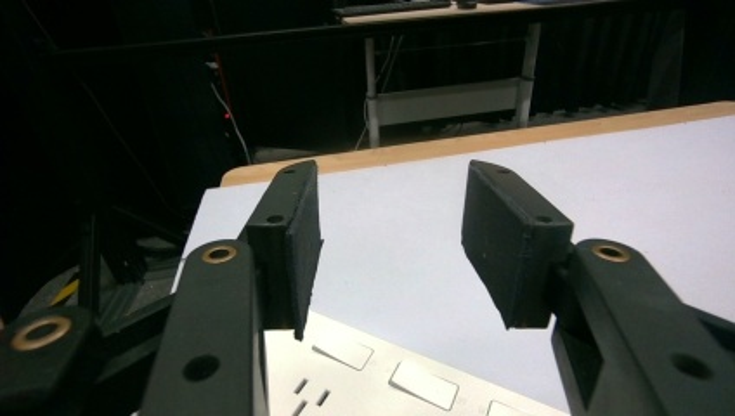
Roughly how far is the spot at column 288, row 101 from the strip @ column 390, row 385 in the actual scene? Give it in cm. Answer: 207.7 centimeters
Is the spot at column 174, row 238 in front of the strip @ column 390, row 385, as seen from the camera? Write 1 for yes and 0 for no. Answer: 0
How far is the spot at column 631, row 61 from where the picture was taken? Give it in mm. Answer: I'd say 2283 millimeters.
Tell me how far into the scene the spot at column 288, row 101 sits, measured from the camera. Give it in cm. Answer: The depth is 208.4 centimeters.
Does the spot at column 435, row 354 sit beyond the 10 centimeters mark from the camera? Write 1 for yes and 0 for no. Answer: 1
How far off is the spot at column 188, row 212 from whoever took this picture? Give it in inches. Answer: 55.9 inches from the camera.
